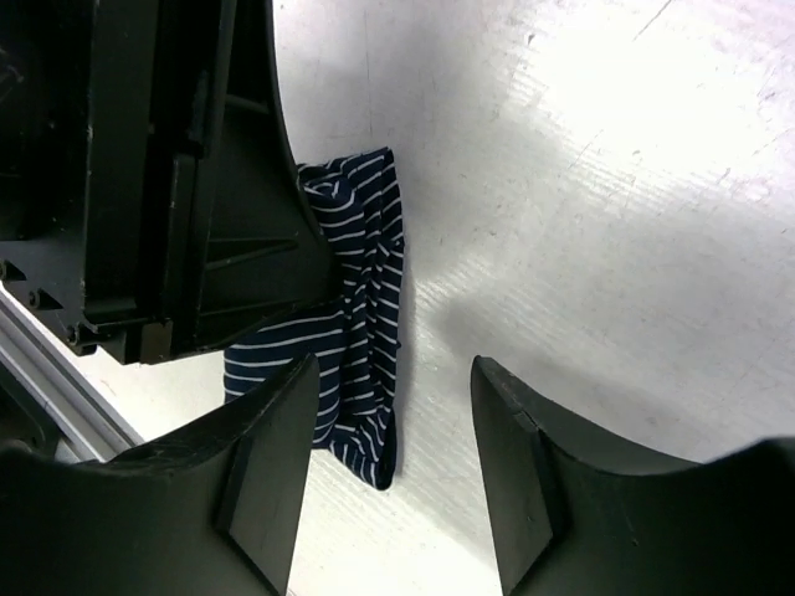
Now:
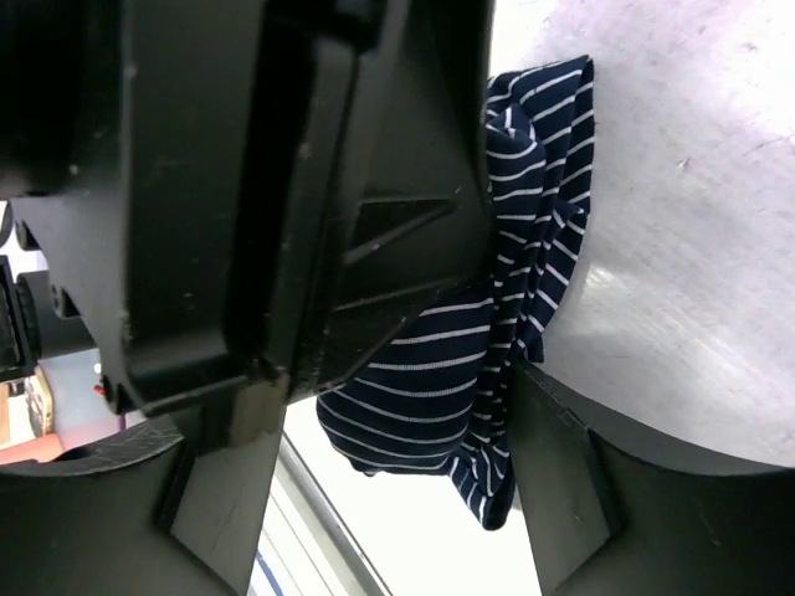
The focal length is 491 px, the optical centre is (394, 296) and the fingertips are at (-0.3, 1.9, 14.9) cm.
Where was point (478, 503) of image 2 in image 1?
[369, 470]
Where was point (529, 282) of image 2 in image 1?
[369, 293]
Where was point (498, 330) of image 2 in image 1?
[354, 333]
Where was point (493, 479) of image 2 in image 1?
[376, 448]
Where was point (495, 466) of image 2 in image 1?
[377, 437]
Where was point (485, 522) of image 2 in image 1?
[377, 485]
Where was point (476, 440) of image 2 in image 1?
[354, 418]
